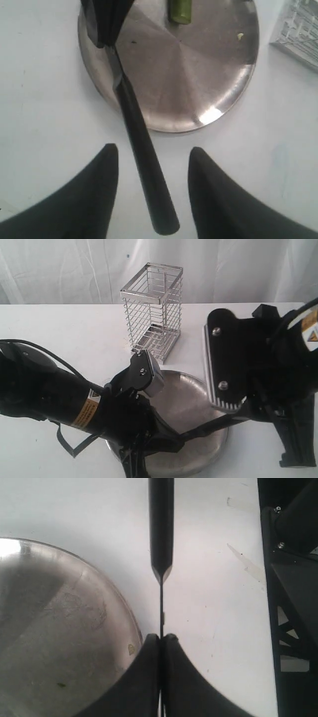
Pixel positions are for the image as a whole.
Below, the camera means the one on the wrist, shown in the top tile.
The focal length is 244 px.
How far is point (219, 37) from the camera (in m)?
0.346
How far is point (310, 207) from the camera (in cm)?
46.8
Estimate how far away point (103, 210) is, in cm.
8.4
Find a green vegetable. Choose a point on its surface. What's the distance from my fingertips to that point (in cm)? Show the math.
Where the fingertips would meet: pixel (157, 173), depth ≈ 12.0 cm
Green vegetable: pixel (179, 10), depth ≈ 30.7 cm
Ahead = object depth - fingertip depth = 30.7 - 12.0 = 18.7 cm
Right of the fingertips ≈ 2.7 cm
Down from the fingertips ≈ -15.4 cm
Straight-line distance = √(ahead² + right² + down²) = √(18.7² + 2.7² + (-15.4)²) = 24.4 cm
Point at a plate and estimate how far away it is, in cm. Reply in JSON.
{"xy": [188, 65], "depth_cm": 33.6}
